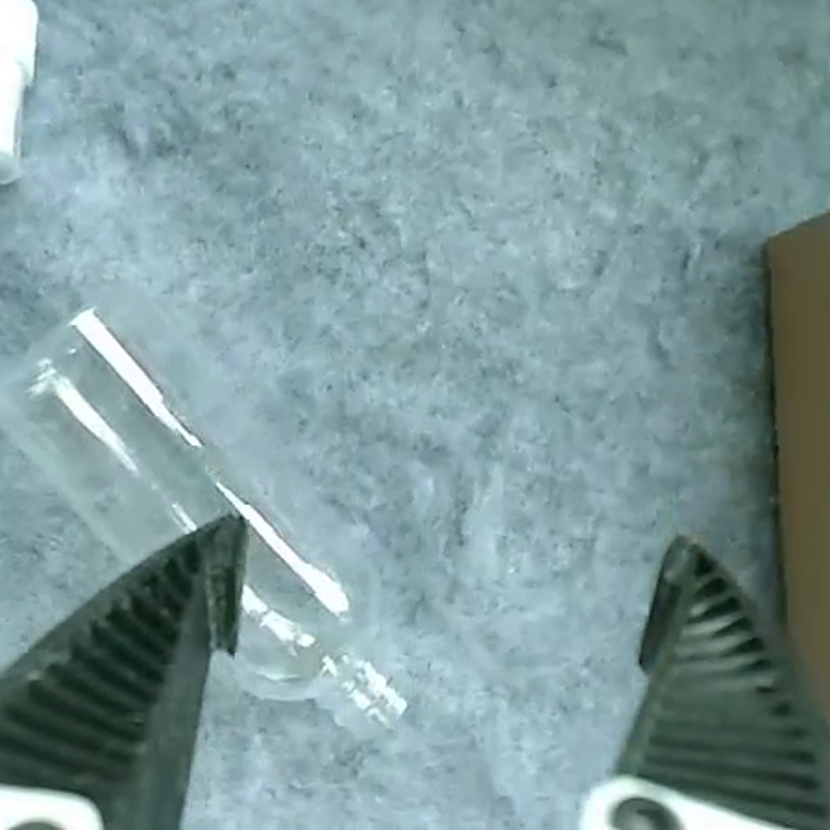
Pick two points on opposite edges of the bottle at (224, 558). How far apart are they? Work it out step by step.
Actual size ≈ 12.6 cm
Edges: (30, 354), (384, 727)
Size in the image = √((384 - 30)² + (727 - 354)²) = 514 px
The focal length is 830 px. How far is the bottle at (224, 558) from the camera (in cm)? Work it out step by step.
Depth = focal length × actual size / size in the image = 830 × 12.6 / 514 = 20.3 cm
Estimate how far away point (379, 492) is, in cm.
21.0
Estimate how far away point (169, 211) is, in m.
0.213
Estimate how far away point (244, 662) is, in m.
0.202
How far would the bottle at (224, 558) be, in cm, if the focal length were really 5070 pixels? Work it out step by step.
Depth = focal length × actual size / size in the image = 5070 × 12.6 / 514 = 124.3 cm
